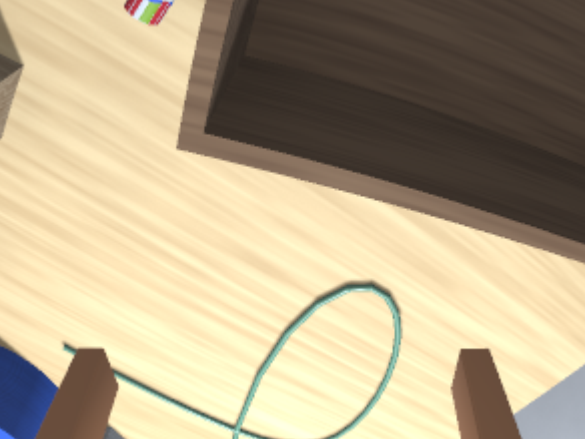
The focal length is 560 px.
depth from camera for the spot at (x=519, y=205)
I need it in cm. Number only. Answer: 15.0
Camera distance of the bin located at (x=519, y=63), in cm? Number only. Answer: 18.4
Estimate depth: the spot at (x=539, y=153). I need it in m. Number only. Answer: 0.196
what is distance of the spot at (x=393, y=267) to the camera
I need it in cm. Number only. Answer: 24.1
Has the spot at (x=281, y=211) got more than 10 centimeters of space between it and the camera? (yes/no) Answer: yes
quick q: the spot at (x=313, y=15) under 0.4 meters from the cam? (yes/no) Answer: yes
